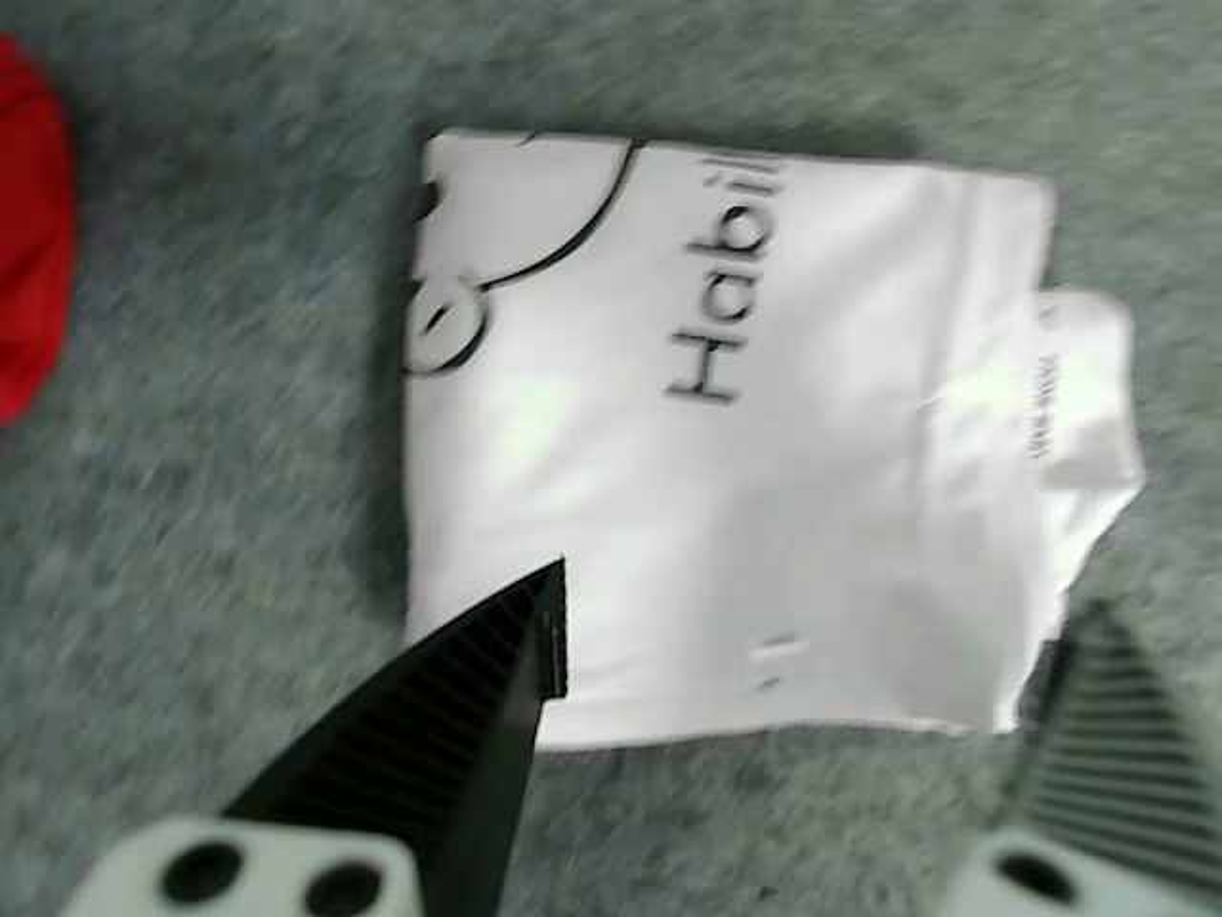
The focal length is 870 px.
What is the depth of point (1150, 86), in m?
0.218
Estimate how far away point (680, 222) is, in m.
0.204
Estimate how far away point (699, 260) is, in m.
0.203
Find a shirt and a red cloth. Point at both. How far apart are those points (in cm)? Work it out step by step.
Shirt: pixel (764, 421), depth ≈ 20.5 cm
Red cloth: pixel (29, 228), depth ≈ 20.9 cm
Offset across the image ≈ 18.2 cm
Depth offset = 20.9 - 20.5 = 0.4 cm
Total distance = sqrt(offset across the image^2 + depth offset^2) = sqrt(18.2^2 + 0.4^2) = 18.2 cm
